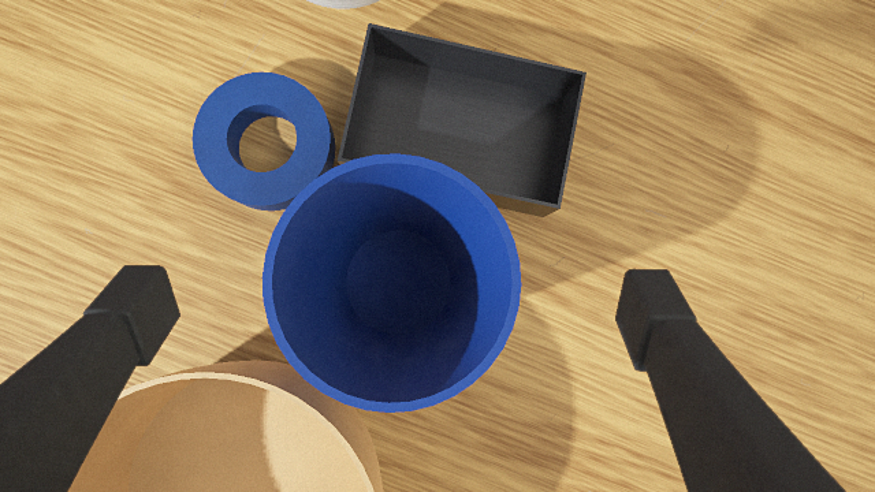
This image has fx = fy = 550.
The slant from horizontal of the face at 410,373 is 83°.
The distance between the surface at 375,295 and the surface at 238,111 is 11 centimetres.
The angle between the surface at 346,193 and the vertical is 7°.
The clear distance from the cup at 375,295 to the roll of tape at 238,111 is 3 centimetres.
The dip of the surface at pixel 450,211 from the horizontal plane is 83°.
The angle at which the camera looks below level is 85°.
